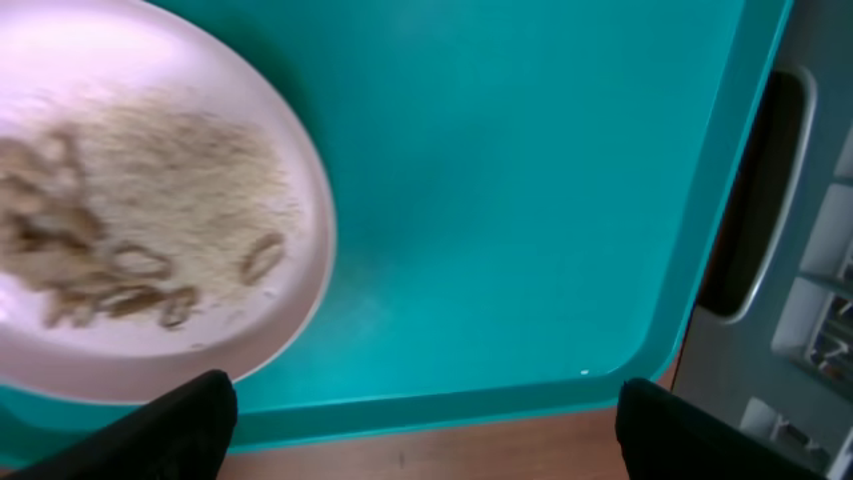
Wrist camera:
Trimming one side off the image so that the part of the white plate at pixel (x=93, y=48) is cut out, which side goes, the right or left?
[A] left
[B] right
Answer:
A
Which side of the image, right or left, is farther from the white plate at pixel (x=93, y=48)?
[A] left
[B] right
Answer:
B
